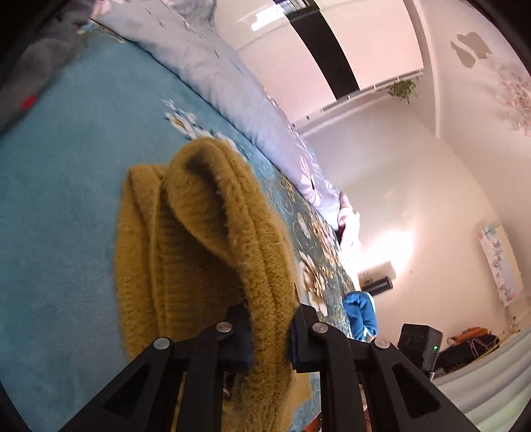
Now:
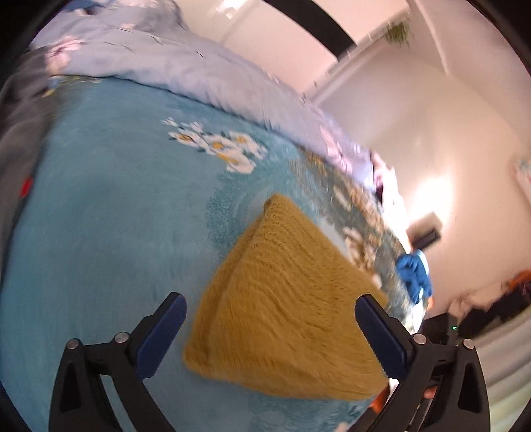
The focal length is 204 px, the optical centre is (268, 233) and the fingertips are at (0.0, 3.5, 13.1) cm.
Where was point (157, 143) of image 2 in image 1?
[151, 116]
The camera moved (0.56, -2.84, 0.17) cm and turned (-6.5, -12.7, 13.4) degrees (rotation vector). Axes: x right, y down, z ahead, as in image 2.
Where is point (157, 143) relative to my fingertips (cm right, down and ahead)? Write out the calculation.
Match in image 1: (151, 116)
Lens distortion: too large to triangulate
Estimated depth ≈ 24.7 cm
Right of the camera ≈ -16.5 cm
Down from the camera ≈ -13.3 cm
Offset = (right, down, depth) − fingertips = (-16.5, -13.3, 24.7) − (0.0, 3.5, 13.1) = (-16.5, -16.8, 11.6) cm
Between the fingers? no
